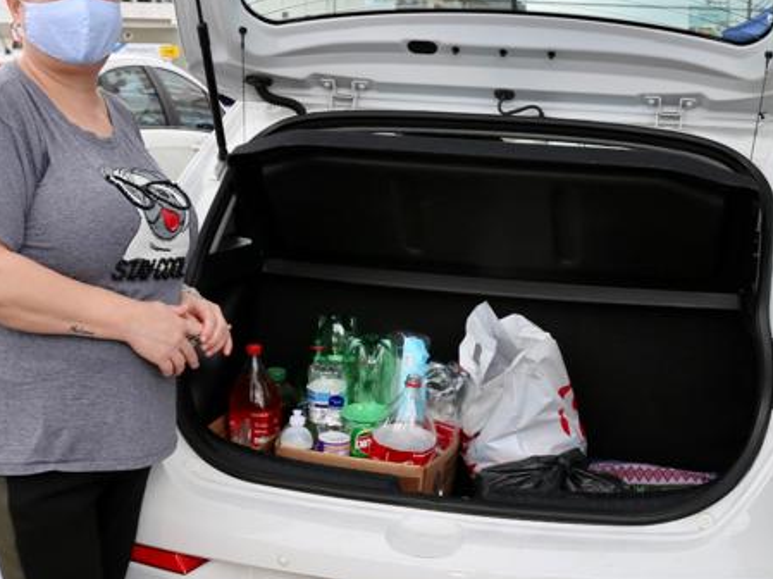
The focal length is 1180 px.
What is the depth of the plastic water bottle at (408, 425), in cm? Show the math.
Edges: (411, 374), (410, 464)
True span ≈ 21.2 cm
Span in pixels = √((411 − 410)² + (464 − 374)²) = 90 px
Depth = focal length × true span ÷ span in pixels = 1180 × 21.2 ÷ 90 = 278.0 cm
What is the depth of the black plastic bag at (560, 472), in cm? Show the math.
Edges: (474, 480), (624, 481)
True span ≈ 34.9 cm
Span in pixels = √((624 − 474)² + (481 − 480)²) = 150 px
Depth = focal length × true span ÷ span in pixels = 1180 × 34.9 ÷ 150 = 274.5 cm
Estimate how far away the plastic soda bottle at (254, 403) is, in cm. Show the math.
Edges: (259, 343), (244, 447)
True span ≈ 25.7 cm
Span in pixels = √((259 − 244)² + (447 − 343)²) = 105 px
Depth = focal length × true span ÷ span in pixels = 1180 × 25.7 ÷ 105 = 288.8 cm
